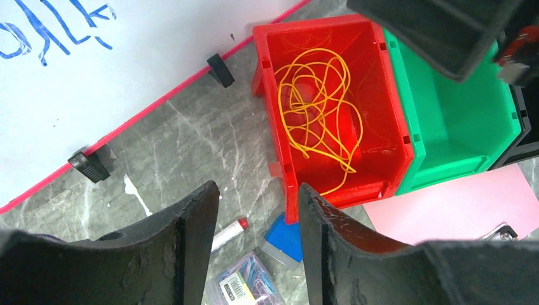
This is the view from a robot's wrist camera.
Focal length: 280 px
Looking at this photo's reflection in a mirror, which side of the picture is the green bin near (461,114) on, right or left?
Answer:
Left
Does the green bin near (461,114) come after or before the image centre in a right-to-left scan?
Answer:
Before
